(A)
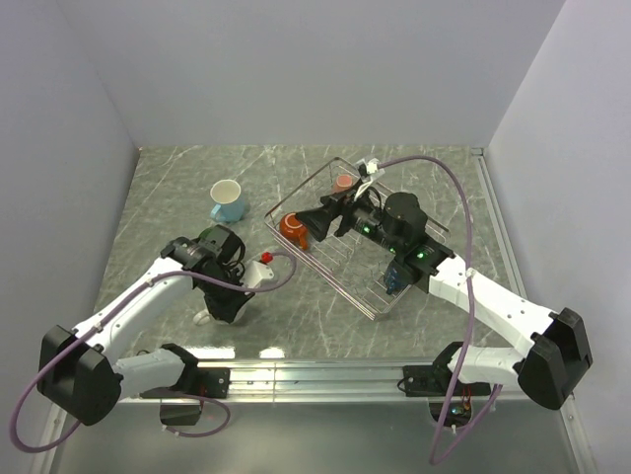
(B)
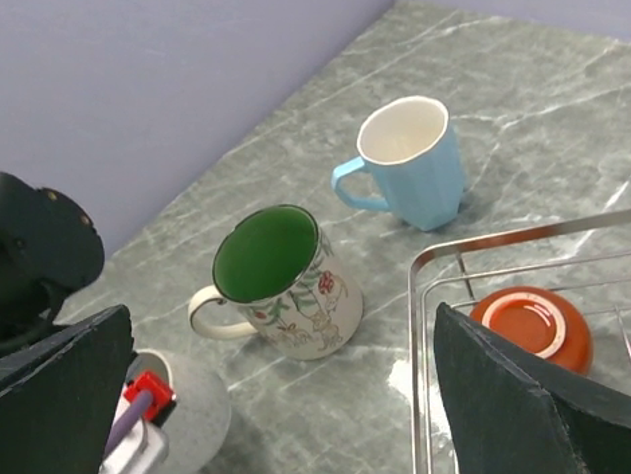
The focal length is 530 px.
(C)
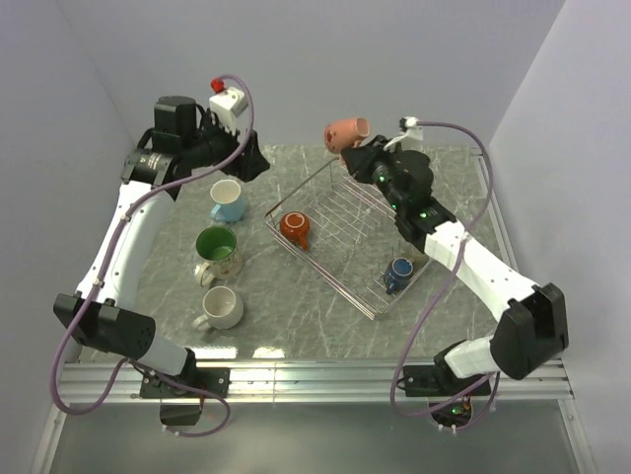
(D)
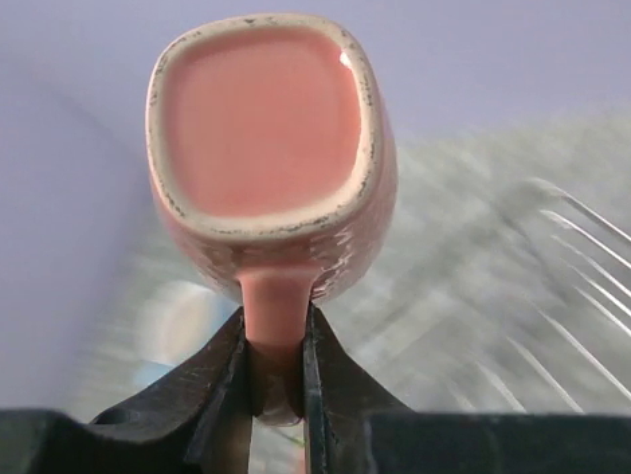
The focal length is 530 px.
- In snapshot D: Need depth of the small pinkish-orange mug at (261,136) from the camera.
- Roughly 3.7 inches.
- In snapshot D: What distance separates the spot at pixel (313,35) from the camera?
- Maybe 3.8 inches.
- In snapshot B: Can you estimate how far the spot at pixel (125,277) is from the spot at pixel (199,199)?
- 5.7 inches or so.
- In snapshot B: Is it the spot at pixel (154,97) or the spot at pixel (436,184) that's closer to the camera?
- That's the spot at pixel (436,184).
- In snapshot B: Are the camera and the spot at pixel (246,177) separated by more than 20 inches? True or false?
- true
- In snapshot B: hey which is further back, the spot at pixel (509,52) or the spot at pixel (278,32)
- The spot at pixel (278,32), it's more distant.
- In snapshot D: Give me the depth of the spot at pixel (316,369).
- Looks like 3.8 inches.
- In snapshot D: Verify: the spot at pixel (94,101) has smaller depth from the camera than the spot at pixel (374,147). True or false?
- false
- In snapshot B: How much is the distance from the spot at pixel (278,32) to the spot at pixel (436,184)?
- It comes to 15.9 inches.
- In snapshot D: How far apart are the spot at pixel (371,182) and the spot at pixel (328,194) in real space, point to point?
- roughly 0.3 inches
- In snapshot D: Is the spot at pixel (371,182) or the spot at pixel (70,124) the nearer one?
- the spot at pixel (371,182)
